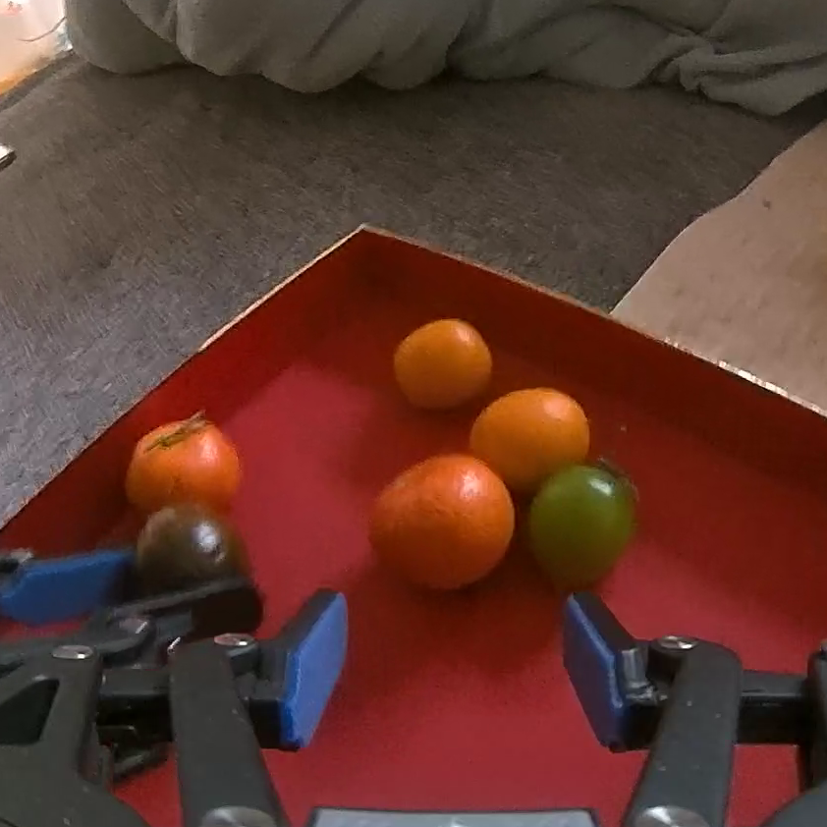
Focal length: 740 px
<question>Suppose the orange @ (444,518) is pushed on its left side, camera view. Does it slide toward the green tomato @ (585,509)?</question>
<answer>Yes.</answer>
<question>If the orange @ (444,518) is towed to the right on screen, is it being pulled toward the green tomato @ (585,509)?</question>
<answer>Yes.</answer>
